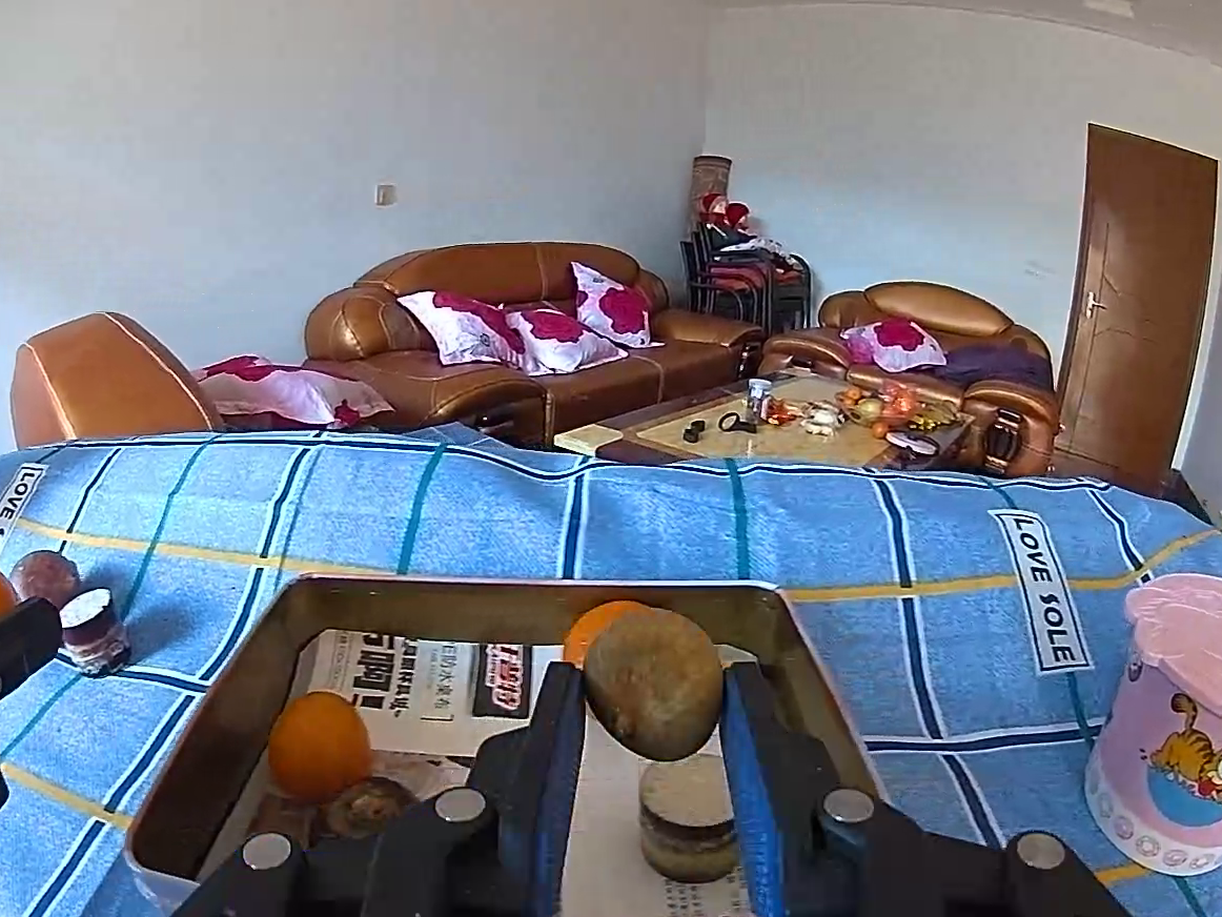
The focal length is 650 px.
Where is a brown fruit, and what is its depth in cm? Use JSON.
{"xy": [652, 665], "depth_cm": 11.2}
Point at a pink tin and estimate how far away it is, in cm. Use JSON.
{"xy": [1184, 702], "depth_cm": 14.7}
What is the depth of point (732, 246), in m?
3.662
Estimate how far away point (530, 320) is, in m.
2.482
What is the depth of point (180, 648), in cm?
24.4
